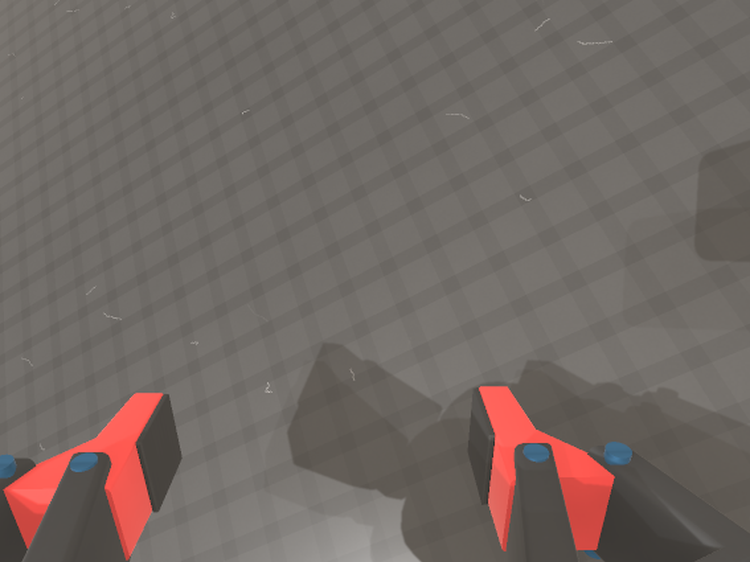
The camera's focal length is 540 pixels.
Looking down the gripper's axis, the fingertips are behind point column 663, row 353 by 0.013m.
Laterally, point column 663, row 353 lies away from the gripper tips by 0.084m to the right.
Counting only the direction the gripper points, point column 688, row 376 is ahead of the jaw tips by 0.007m.
Lining my fingers up with point column 688, row 376 takes a sideways move of 0.089m to the right.
